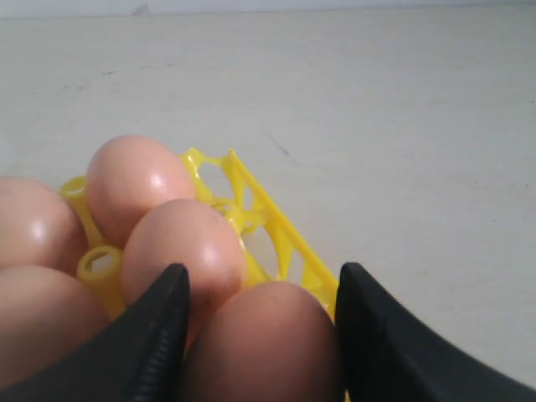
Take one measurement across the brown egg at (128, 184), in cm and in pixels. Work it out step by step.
Actual size: about 3.9 cm
Edges: (90, 211), (173, 153)
Size in the image = sqrt((173 - 90)^2 + (211 - 153)^2) = 101 px
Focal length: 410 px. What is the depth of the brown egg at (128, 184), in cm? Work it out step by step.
Depth = focal length * actual size / size in the image = 410 * 3.9 / 101 = 15.8 cm
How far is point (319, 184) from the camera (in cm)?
24.2
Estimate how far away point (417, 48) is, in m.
0.342
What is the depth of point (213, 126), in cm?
29.3
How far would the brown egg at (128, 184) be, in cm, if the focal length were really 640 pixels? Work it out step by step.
Depth = focal length * actual size / size in the image = 640 * 3.9 / 101 = 24.7 cm
